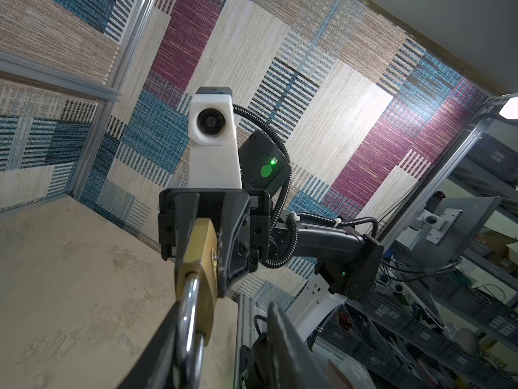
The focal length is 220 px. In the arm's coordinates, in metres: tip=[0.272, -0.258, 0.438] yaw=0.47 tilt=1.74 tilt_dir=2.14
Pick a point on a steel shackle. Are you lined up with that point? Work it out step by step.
Steel shackle: at (191, 320)
Where the gripper would land if lowered straight down: (218, 326)
Error right in the picture ≈ -0.015 m
Error up in the picture ≈ -0.015 m, after correcting for the viewing angle (in raw pixels, the point is above the landing spot)
Picture right, in the arm's axes = (cos(yaw), sin(yaw)) = (cos(0.47), sin(0.47)) = (0.892, 0.453)
Picture up, in the arm's axes = (-sin(yaw), cos(yaw)) = (-0.453, 0.892)
Move = error right × picture right + error up × picture up = -0.015 × (0.892, 0.453) + (-0.015) × (-0.453, 0.892) = (-0.007, -0.020) m
New position = tip + move = (0.272, -0.258) + (-0.007, -0.020) = (0.265, -0.278) m
Distance to move = √((-0.007)² + (-0.020)²) = 0.021 m
Lined up (within 0.02 m)? 0.021 ≥ 0.02, so no
